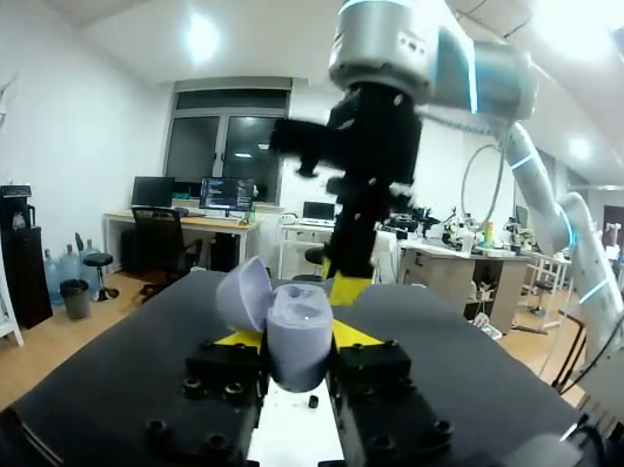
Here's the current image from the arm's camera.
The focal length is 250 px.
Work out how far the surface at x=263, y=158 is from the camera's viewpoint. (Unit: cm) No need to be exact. 295
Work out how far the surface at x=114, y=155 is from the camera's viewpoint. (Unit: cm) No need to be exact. 199
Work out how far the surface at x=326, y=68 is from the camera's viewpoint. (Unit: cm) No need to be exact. 239
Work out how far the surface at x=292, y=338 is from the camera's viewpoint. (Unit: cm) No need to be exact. 9
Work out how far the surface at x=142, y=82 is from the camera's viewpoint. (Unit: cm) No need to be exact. 215
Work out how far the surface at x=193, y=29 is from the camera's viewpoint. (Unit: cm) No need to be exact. 149
